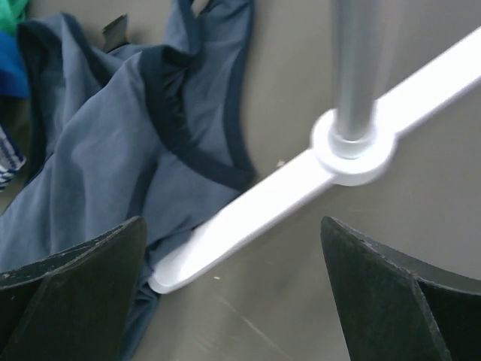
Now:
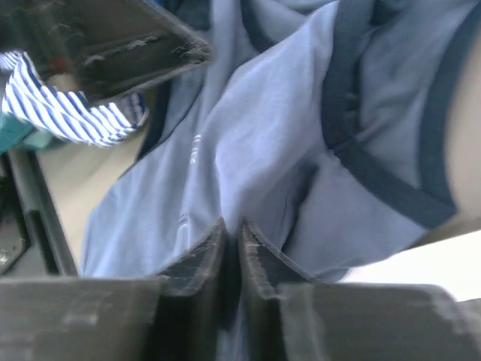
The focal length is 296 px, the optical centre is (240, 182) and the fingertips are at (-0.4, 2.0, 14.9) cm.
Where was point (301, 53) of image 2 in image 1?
[123, 84]
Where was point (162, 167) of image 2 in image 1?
[37, 193]
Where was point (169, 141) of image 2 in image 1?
[41, 172]
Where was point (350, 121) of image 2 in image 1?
[183, 131]
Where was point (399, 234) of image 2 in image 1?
[218, 197]
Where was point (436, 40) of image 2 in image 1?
[224, 70]
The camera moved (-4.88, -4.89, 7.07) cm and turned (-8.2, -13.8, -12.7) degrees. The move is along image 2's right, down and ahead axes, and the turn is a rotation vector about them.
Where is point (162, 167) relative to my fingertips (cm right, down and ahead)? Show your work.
Match in image 1: (37, 193)
Lens distortion: small
Corrected for the turn = (37, 193) rotated by (8.2, 13.8, 12.7) degrees = (133, 119)
Disparity in y = 119 - 167 = -48 px
Pixels from centre = 119 - 182 = -63 px
Depth = (focal length · move down - pixels from centre · move ahead) / disparity = (296 · (-4.89) - (-63) · 7.07) / (-48) = (-1447.44 - (-445.41)) / (-48) = -1002.03 / (-48) = 20.9 cm
Right of the camera = (x - centre x) · depth / focal length = (162 - 240) · 20.9 / 296 = -5.5 cm
Down from the camera = (y - centre y) · depth / focal length = (167 - 182) · 20.9 / 296 = -1.1 cm
From the fingertips = (right, down, depth) - fingertips = (-5.5, -1.1, 20.9) - (-0.4, 2.0, 14.9) = (-5.1, -3.1, 6.0) cm
If I closed now, would that point be between the fingertips? no
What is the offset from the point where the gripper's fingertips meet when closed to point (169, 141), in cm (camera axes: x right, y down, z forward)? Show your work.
Match in image 1: (41, 172)
Lens distortion: small
Corrected for the turn = (41, 172) rotated by (8.2, 13.8, 12.7) degrees = (138, 101)
Disparity in y = 101 - 141 = -40 px
Pixels from centre = 101 - 182 = -81 px
Depth = (focal length · move down - pixels from centre · move ahead) / disparity = (296 · (-4.89) - (-81) · 7.07) / (-40) = (-1447.44 - (-572.67)) / (-40) = -874.77 / (-40) = 21.9 cm
Right of the camera = (x - centre x) · depth / focal length = (169 - 240) · 21.9 / 296 = -5.3 cm
Down from the camera = (y - centre y) · depth / focal length = (141 - 182) · 21.9 / 296 = -3.0 cm
From the fingertips = (right, down, depth) - fingertips = (-5.3, -3.0, 21.9) - (-0.4, 2.0, 14.9) = (-4.9, -5.0, 7.0) cm
If I closed now, would that point be between the fingertips? no
